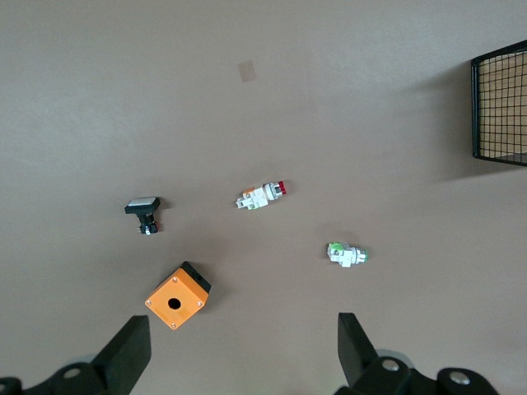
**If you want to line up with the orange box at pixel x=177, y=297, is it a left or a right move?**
Left, I think.

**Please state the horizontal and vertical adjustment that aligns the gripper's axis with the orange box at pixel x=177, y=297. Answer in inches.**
Shift 5.5 in left and 5.2 in down.

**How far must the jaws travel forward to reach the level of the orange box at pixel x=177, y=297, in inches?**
Close to 14.1 in.

